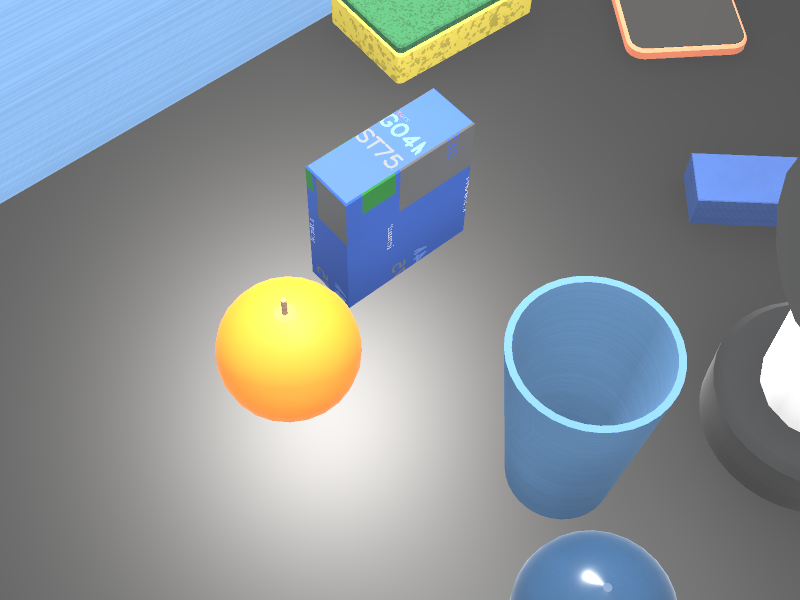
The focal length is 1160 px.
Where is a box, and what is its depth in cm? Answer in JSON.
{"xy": [389, 196], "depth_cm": 52.7}
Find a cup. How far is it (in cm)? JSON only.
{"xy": [584, 378], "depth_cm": 50.9}
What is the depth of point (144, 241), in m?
0.596
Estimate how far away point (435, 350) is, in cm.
56.4
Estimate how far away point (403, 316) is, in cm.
57.5
